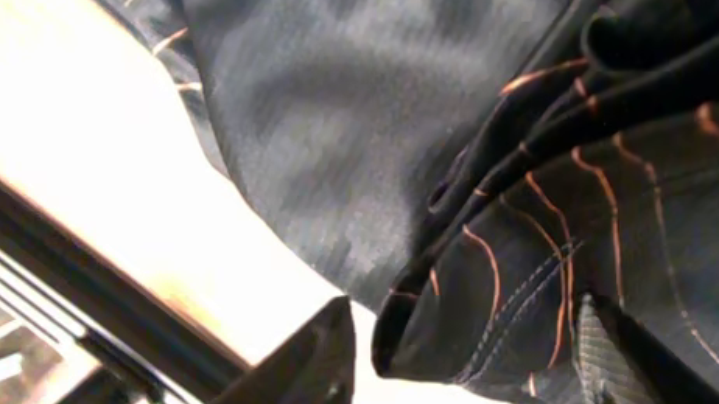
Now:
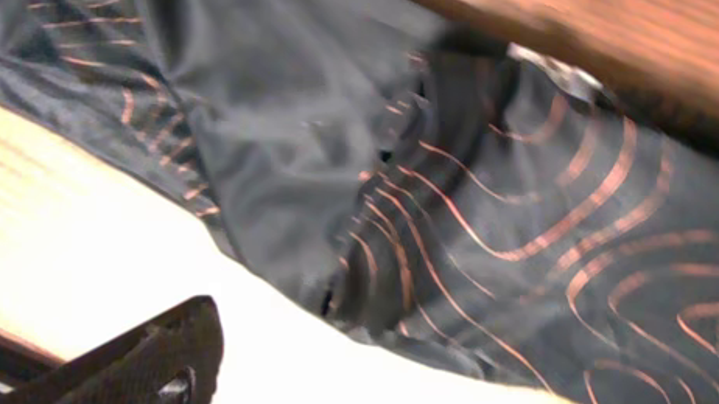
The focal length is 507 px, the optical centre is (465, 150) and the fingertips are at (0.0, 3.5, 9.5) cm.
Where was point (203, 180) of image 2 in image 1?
[179, 20]
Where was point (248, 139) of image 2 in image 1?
out of view
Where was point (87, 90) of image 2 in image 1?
out of view
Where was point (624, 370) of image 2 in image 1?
out of view
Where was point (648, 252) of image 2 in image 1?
out of view
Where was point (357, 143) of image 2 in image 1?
out of view
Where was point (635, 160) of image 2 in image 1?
out of view
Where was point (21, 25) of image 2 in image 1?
out of view
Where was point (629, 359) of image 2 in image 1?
out of view
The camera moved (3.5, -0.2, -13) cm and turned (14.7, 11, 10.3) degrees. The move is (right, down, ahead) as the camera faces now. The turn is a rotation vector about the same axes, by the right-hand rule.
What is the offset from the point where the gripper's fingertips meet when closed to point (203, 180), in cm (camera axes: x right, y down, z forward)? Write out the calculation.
Same point in image 1: (179, 20)
Lens distortion: small
Without the rotation = (179, 20) rotated by (-14.7, -11, -10.3) degrees = (32, 212)
Shift in x = 32 - 203 = -171 px
Pixels from centre = 32 - 465 = -433 px
Depth = (focal length · move right - pixels from centre · move ahead) / shift = (507 · 3.5 - (-433) · (-13)) / (-171) = (1774.5 - 5629) / (-171) = -3854.5 / (-171) = 22.5 cm
Right of the camera = (x - centre x) · depth / focal length = (203 - 465) · 22.5 / 507 = -11.6 cm
Down from the camera = (y - centre y) · depth / focal length = (180 - 150) · 22.5 / 507 = 1.3 cm
From the fingertips = (right, down, depth) - fingertips = (-11.6, 1.3, 22.5) - (0.0, 3.5, 9.5) = (-11.6, -2.2, 13.0) cm
Would the fingertips close on that exact spot? no
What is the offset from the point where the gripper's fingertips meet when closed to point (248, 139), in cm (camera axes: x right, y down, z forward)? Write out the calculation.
Same point in image 1: out of view, so can't triangulate
Depth by eye ≈ 22.2 cm
Right of the camera = (x - centre x) · depth / focal length = (248 - 465) · 22.2 / 507 = -9.5 cm
Down from the camera = (y - centre y) · depth / focal length = (139 - 150) · 22.2 / 507 = -0.5 cm
From the fingertips = (right, down, depth) - fingertips = (-9.5, -0.5, 22.2) - (0.0, 3.5, 9.5) = (-9.5, -4.0, 12.7) cm
Would the fingertips close on that exact spot? no
